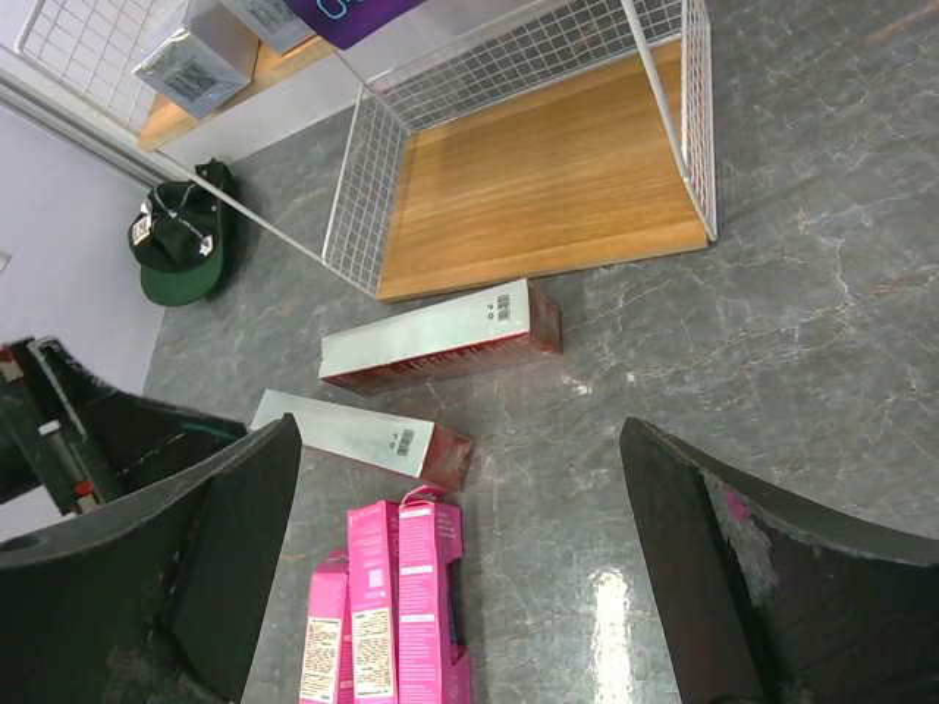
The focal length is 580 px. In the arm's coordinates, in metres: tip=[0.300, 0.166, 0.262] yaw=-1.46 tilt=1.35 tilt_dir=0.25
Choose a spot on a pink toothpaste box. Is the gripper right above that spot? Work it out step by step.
Pink toothpaste box: at (327, 651)
Going straight down, the gripper lands at: (690, 537)
Gap right in the picture ≈ -0.256 m
Gap up in the picture ≈ -0.063 m
Picture right, in the arm's axes = (cos(yaw), sin(yaw)) = (cos(-1.46), sin(-1.46)) = (0.111, -0.994)
Picture up, in the arm's axes = (-sin(yaw), cos(yaw)) = (0.994, 0.111)
Move = gap right × picture right + gap up × picture up = -0.256 × (0.111, -0.994) + (-0.063) × (0.994, 0.111) = (-0.091, 0.247) m
Goal = tip + move = (0.300, 0.166) + (-0.091, 0.247) = (0.209, 0.413) m
Distance to move = √((-0.091)² + 0.247²) = 0.263 m
Lined up (within 0.02 m)? 0.263 ≥ 0.02, so no
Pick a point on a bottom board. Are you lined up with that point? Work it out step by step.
Bottom board: at (555, 179)
Going straight down, the gripper lands at: (690, 537)
Gap right in the picture ≈ -0.054 m
Gap up in the picture ≈ 0.285 m
Picture right, in the arm's axes = (cos(yaw), sin(yaw)) = (cos(-1.46), sin(-1.46)) = (0.111, -0.994)
Picture up, in the arm's axes = (-sin(yaw), cos(yaw)) = (0.994, 0.111)
Move = gap right × picture right + gap up × picture up = -0.054 × (0.111, -0.994) + 0.285 × (0.994, 0.111) = (0.277, 0.085) m
Goal = tip + move = (0.300, 0.166) + (0.277, 0.085) = (0.577, 0.251) m
Distance to move = √(0.277² + 0.085²) = 0.290 m
Lined up (within 0.02 m)? 0.290 ≥ 0.02, so no
